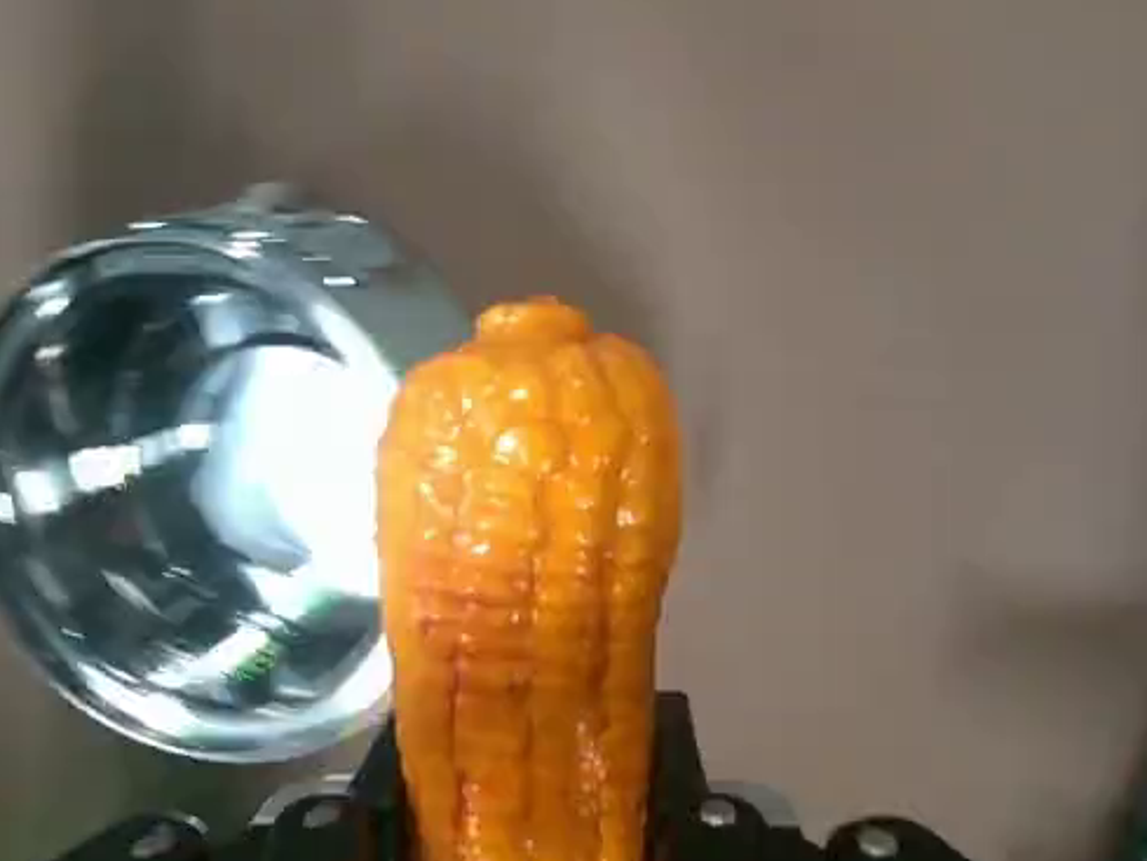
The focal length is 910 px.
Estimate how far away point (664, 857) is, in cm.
10.0
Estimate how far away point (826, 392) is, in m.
0.463
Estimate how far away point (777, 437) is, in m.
0.473
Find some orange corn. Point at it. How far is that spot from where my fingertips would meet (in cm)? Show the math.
Where the fingertips would meet: at (546, 730), depth ≈ 15.6 cm
Orange corn: at (528, 449), depth ≈ 11.7 cm
Forward = object depth - fingertip depth = 11.7 - 15.6 = -3.9 cm
Right of the fingertips ≈ 0.0 cm
Down from the fingertips ≈ -5.0 cm
Distance = sqrt(forward^2 + right^2 + down^2) = sqrt((-3.9)^2 + 0.0^2 + (-5.0)^2) = 6.3 cm
